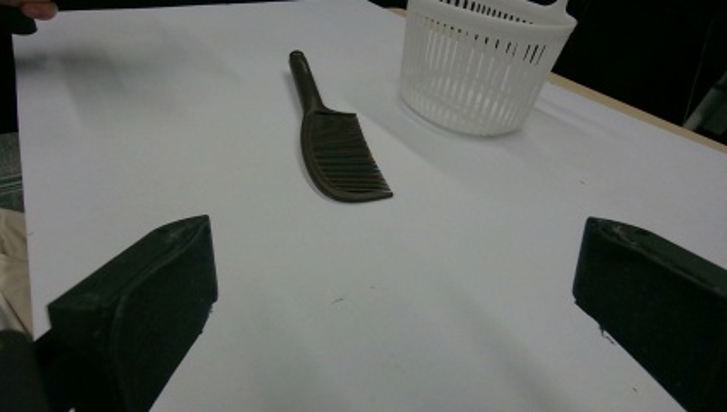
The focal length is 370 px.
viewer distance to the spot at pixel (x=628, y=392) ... 161mm.
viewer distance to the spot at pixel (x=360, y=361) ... 161mm.
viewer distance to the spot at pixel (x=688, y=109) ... 1486mm.
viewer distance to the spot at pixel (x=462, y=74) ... 294mm.
